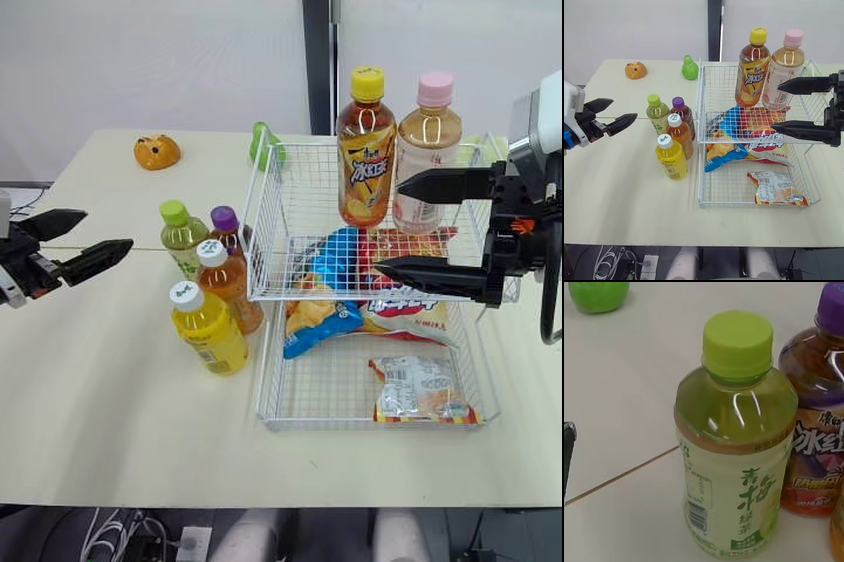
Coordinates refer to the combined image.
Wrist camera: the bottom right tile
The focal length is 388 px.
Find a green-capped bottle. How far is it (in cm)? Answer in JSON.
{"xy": [735, 436], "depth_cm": 17.1}
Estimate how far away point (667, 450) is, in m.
0.315
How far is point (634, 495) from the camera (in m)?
0.286
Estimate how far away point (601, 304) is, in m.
0.467
